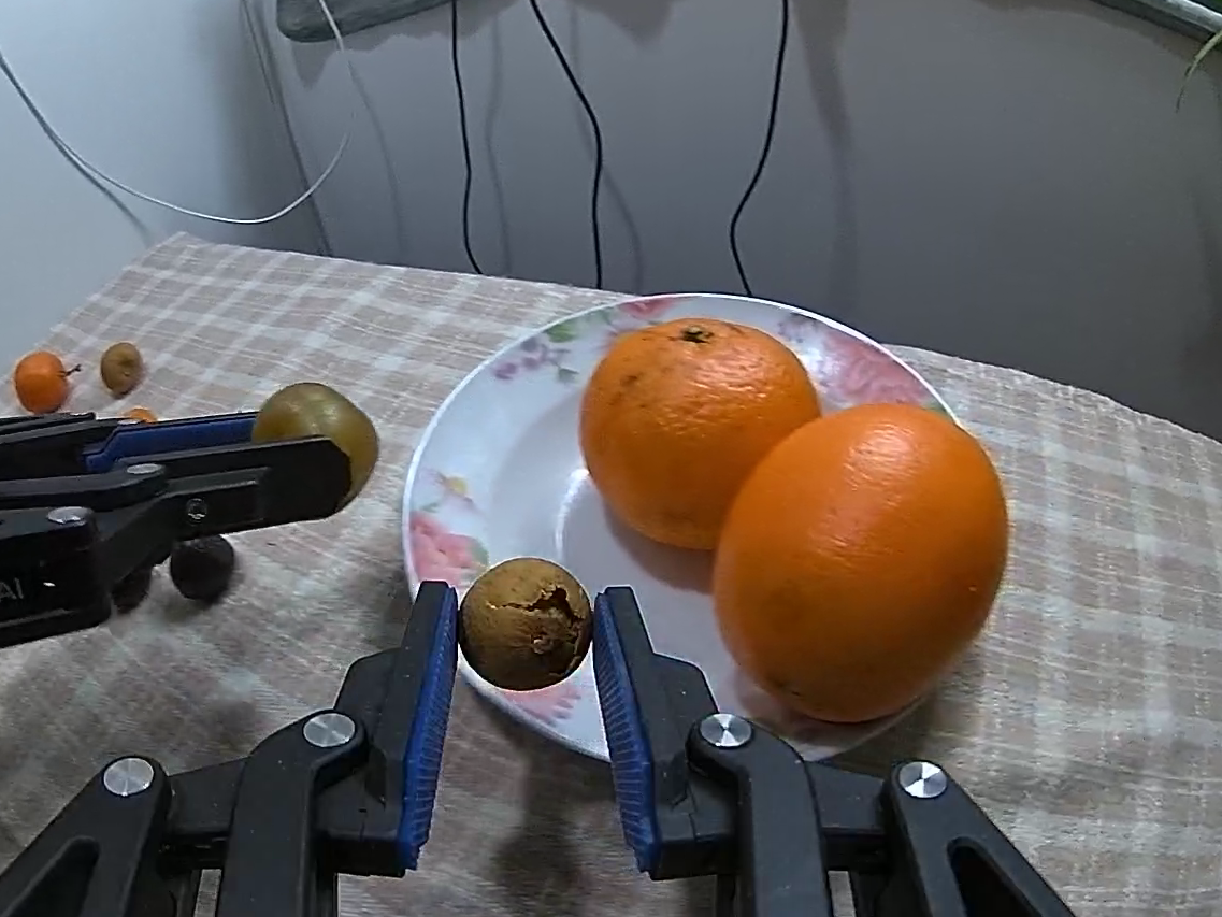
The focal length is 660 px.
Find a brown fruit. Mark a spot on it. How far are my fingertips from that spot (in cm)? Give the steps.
Where the fingertips would meet: at (524, 620), depth ≈ 12.9 cm
Brown fruit: at (527, 638), depth ≈ 11.1 cm
Forward = object depth - fingertip depth = 11.1 - 12.9 = -1.8 cm
Right of the fingertips ≈ 0.0 cm
Down from the fingertips ≈ -0.2 cm
Total distance = √(forward² + right² + down²) = √((-1.8)² + 0.0² + (-0.2)²) = 1.8 cm
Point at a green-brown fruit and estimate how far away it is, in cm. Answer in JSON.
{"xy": [326, 423], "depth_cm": 14.9}
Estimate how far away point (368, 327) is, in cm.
32.1
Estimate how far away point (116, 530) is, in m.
0.093
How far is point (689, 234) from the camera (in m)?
0.463
